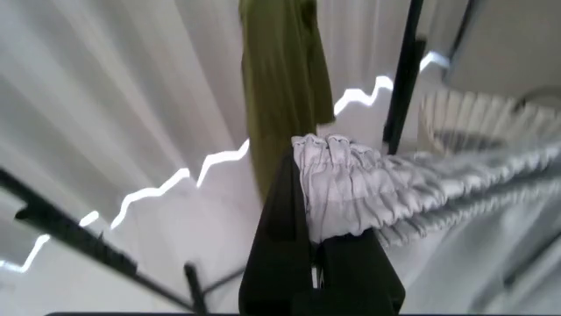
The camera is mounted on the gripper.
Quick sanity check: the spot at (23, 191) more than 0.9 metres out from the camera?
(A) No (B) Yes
A
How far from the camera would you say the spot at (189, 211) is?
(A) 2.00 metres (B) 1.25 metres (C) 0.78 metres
B
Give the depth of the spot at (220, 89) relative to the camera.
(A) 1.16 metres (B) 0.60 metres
A
